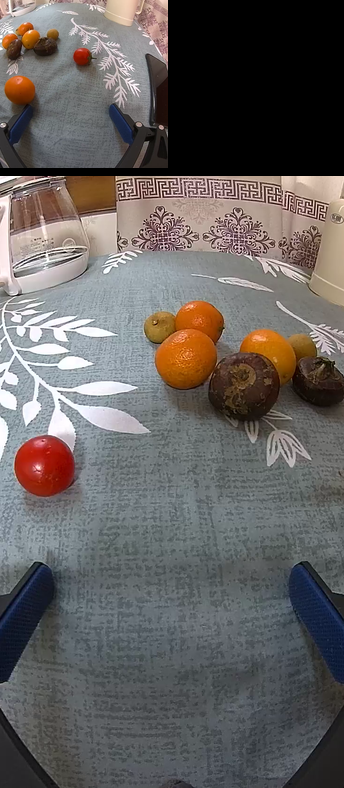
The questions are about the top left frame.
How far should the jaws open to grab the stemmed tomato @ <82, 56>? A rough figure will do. The stemmed tomato @ <82, 56> measures 0.03 metres across.
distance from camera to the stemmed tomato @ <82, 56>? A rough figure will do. Looking through the camera, the stemmed tomato @ <82, 56> is about 0.13 metres away.
